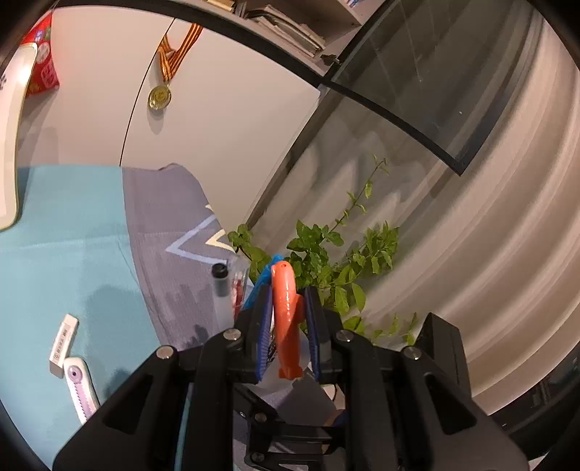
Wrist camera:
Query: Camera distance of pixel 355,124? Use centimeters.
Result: 68.3 cm
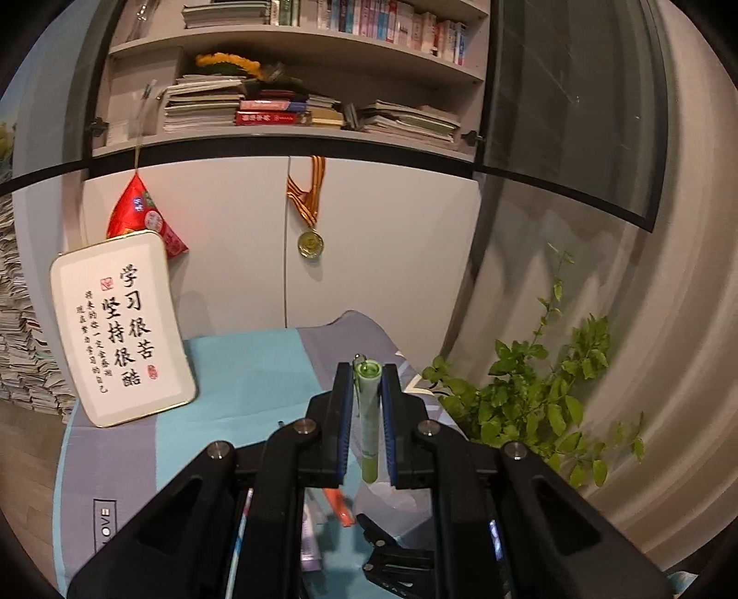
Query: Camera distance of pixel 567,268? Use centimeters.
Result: 58.1 cm
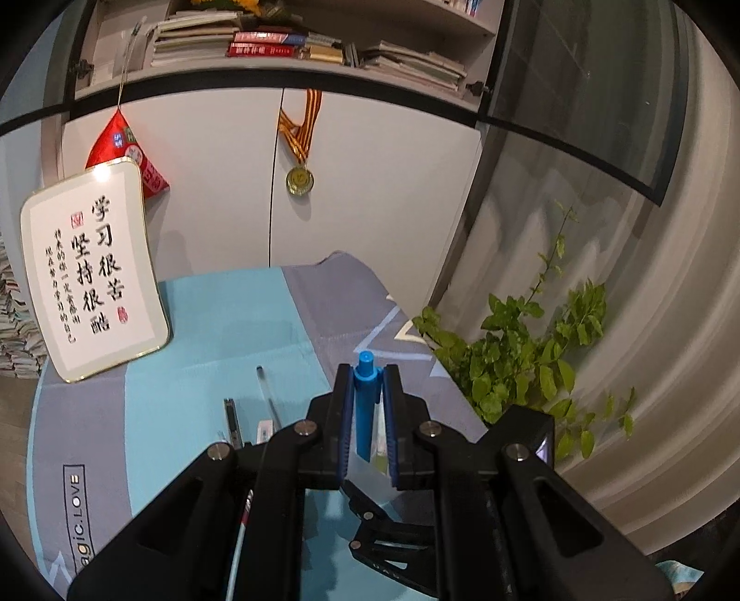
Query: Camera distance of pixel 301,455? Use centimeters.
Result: 6.7 cm
